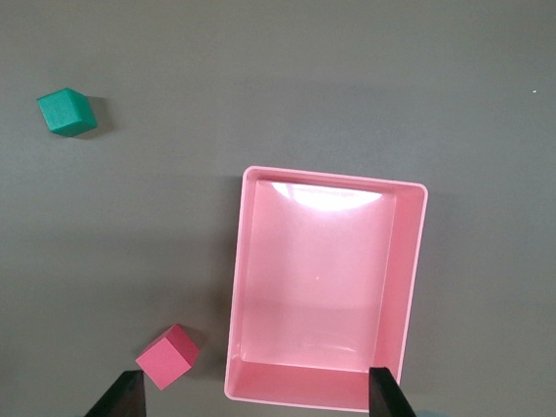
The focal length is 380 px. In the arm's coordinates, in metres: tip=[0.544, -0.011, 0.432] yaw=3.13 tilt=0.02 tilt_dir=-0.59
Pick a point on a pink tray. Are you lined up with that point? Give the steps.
Pink tray: pixel (329, 245)
Going straight down, the gripper lands at: (278, 246)
Gap right in the picture ≈ 0.080 m
Gap up in the picture ≈ 0.000 m
Picture right, in the arm's axes = (cos(yaw), sin(yaw)) = (cos(3.13), sin(3.13)) = (-1.000, 0.012)
Picture up, in the arm's axes = (-sin(yaw), cos(yaw)) = (-0.012, -1.000)
Move = gap right × picture right + gap up × picture up = 0.080 × (-1.000, 0.012) + 0.000 × (-0.012, -1.000) = (-0.080, 0.001) m
Target = tip + move = (0.544, -0.011) + (-0.080, 0.001) = (0.464, -0.010) m
Distance to move = √((-0.080)² + 0.001²) = 0.080 m
Lined up (within 0.02 m)? 0.080 ≥ 0.02, so no
